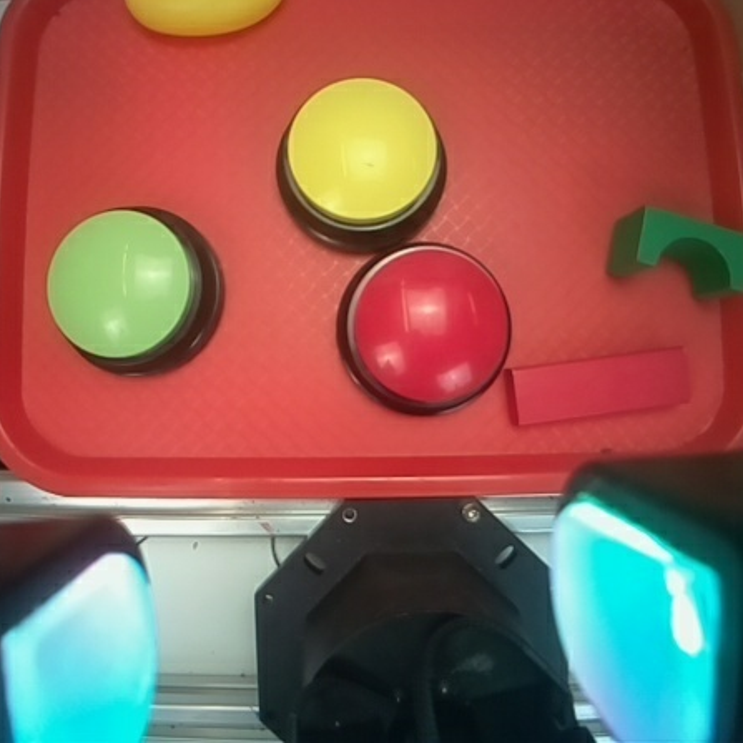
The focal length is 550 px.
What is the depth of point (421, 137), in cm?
25.1
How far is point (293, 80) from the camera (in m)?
0.290
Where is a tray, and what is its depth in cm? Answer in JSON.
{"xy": [574, 73], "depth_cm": 29.2}
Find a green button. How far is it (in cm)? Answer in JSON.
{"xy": [118, 276], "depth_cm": 24.6}
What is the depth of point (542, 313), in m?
0.282
